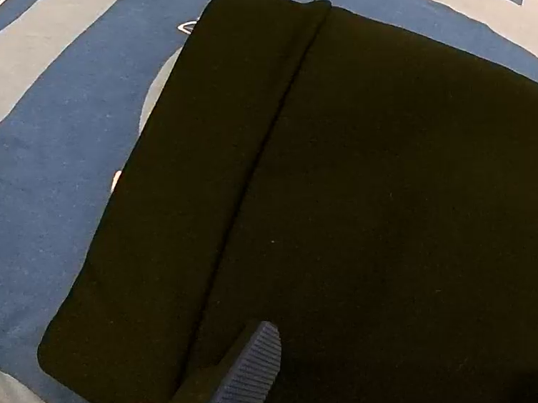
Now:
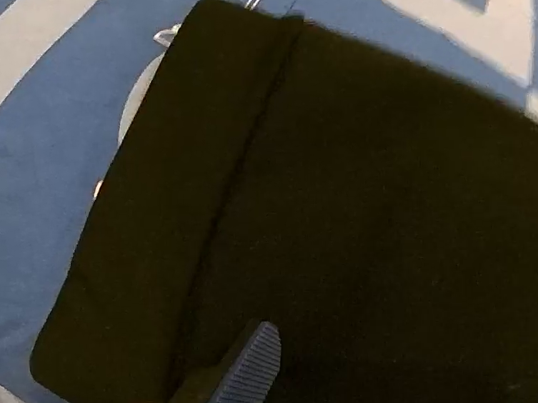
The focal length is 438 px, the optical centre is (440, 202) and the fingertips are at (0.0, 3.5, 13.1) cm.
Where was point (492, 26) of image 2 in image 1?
[529, 18]
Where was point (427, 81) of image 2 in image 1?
[462, 66]
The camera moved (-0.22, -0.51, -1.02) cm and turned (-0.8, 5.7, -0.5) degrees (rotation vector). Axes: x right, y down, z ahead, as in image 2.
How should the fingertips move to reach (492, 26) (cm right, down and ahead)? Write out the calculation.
Same point in image 1: (529, 18)
Lens distortion: too large to triangulate
Depth by eye ≈ 27.5 cm
Right of the camera ≈ 3.5 cm
Down from the camera ≈ -11.8 cm
From the fingertips = (right, down, depth) - fingertips = (3.5, -11.8, 27.5) - (0.0, 3.5, 13.1) = (3.5, -15.3, 14.4) cm
Is that point where the fingertips would close? no
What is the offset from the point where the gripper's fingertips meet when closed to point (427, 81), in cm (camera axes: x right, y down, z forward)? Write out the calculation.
Same point in image 1: (462, 66)
Lens distortion: small
Without the rotation = (462, 66) rotated by (0.8, -5.7, 0.5) degrees = (420, 59)
Disparity in y = 59 - 81 = -22 px
Pixels from centre = 59 - 202 = -143 px
Depth = (focal length * move down - pixels from centre * move ahead) / disparity = (438 * (-0.51) - (-143) * (-1.02)) / (-22) = (-223.38 - 145.86) / (-22) = -369.24 / (-22) = 16.8 cm
Right of the camera ≈ -0.5 cm
Down from the camera ≈ -4.8 cm
From the fingertips = (right, down, depth) - fingertips = (-0.5, -4.8, 16.8) - (0.0, 3.5, 13.1) = (-0.5, -8.3, 3.7) cm
Is that point where the fingertips would close? no
